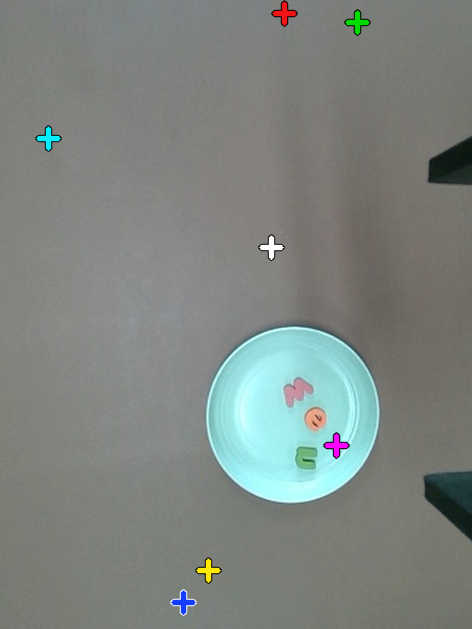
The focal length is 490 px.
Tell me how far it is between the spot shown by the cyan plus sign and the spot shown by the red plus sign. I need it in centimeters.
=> 31.4
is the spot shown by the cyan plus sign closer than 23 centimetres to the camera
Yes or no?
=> no
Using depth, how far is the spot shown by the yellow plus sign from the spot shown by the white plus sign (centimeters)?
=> 38.4
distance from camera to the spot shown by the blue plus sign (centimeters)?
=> 58.4
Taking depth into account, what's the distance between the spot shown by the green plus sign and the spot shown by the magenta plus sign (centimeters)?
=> 50.9
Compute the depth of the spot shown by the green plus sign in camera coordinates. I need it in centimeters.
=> 56.8
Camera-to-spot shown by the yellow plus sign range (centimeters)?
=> 58.4
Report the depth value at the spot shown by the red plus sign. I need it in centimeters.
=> 56.4
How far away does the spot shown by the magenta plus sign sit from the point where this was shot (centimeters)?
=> 58.0
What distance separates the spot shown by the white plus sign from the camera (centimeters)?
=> 57.4
